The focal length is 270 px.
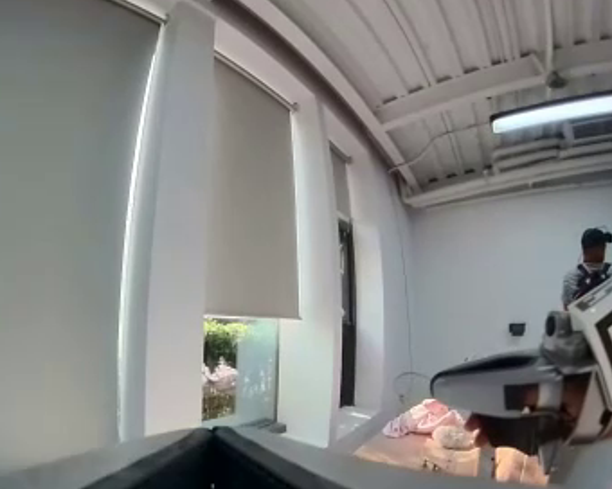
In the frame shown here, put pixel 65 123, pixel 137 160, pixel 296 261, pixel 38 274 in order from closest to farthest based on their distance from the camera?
pixel 38 274 < pixel 65 123 < pixel 137 160 < pixel 296 261

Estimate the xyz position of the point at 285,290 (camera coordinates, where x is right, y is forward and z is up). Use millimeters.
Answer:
(-104, 1449, -241)

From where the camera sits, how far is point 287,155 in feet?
5.690

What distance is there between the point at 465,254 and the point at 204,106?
323.9 centimetres

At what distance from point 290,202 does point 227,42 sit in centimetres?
97.4

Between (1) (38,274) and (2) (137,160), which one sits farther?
(2) (137,160)

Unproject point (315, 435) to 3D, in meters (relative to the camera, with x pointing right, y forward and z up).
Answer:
(0.114, 1.286, -1.016)

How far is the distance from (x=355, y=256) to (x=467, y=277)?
168.4 cm

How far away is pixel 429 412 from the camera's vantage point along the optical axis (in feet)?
3.992

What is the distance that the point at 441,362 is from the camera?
300.9cm

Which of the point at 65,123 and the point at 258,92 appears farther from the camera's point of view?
the point at 258,92

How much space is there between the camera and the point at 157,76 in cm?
94.8

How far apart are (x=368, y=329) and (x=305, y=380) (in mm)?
896

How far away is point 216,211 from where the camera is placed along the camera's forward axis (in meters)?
1.138

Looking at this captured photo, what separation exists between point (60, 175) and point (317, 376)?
1469 mm

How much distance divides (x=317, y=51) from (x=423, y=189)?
2476mm

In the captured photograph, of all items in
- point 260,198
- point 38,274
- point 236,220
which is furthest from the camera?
point 260,198

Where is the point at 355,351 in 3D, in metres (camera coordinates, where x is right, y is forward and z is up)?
(0.430, 2.160, -0.842)

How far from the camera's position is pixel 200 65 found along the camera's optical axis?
3.429ft

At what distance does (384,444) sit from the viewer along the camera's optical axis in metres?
1.060

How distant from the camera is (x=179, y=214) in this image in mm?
792

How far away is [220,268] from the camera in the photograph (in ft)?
3.579

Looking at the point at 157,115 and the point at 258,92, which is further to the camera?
the point at 258,92
